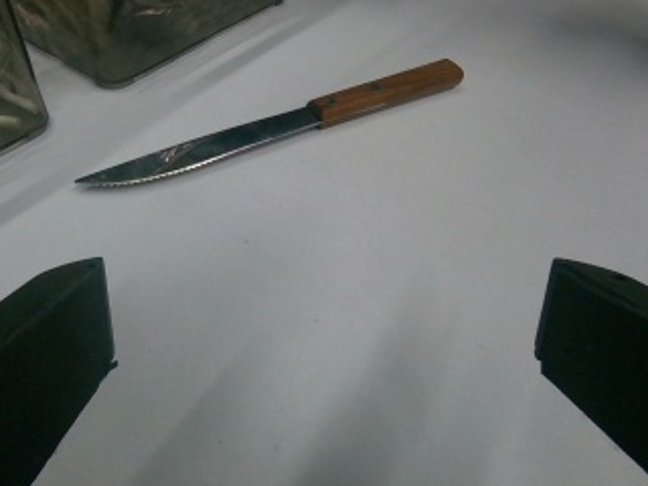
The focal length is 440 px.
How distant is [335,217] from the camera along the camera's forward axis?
0.180m

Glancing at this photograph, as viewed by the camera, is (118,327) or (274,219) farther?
(274,219)

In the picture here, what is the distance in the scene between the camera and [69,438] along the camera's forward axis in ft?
0.369

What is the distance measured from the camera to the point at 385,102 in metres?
0.227

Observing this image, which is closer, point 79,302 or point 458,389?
point 79,302

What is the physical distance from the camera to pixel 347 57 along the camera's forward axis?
0.847 ft

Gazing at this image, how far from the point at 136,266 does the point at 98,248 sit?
0.053 feet

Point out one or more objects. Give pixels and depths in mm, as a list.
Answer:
- wooden-handled knife (280,126): 202 mm

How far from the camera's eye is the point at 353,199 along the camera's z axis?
0.619 ft

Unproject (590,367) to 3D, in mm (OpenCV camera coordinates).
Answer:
(43, 20, 75)

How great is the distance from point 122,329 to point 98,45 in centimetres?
13.0

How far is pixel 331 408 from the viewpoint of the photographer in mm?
133

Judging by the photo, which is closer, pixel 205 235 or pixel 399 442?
pixel 399 442

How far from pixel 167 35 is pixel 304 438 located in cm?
19.4

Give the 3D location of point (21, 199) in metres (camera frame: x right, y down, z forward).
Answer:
(-0.114, -0.016, 0.155)

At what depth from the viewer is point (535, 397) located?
14.9cm

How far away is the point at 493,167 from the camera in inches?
8.68

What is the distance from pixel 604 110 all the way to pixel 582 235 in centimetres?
11.6
